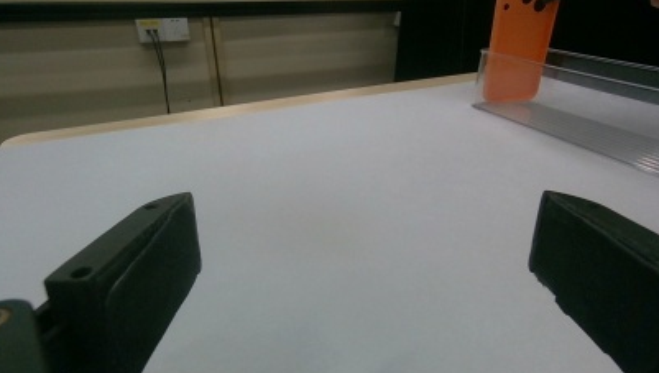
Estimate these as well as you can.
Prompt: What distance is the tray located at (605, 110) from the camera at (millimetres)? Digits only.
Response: 344

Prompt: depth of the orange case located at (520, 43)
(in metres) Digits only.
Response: 0.453

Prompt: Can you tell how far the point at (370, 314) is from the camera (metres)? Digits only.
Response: 0.190

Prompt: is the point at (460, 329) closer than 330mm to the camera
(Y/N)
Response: Y.

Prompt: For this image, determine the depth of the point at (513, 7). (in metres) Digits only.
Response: 0.434

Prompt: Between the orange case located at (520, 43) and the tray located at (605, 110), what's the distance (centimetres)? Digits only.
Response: 15.6

